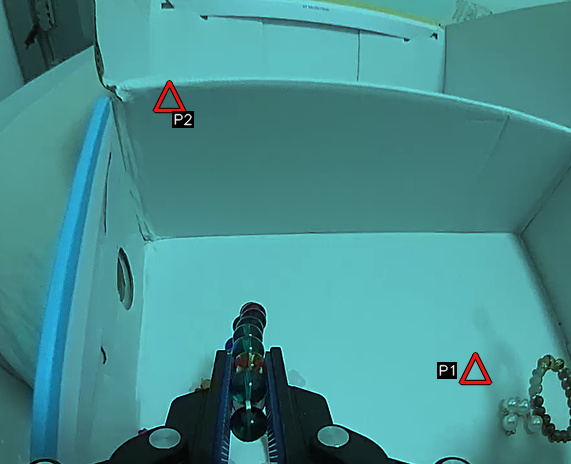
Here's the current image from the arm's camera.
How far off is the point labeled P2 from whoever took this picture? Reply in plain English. Its depth is about 184mm.
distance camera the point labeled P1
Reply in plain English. 236mm from the camera.
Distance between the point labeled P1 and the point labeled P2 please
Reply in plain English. Close to 253mm.
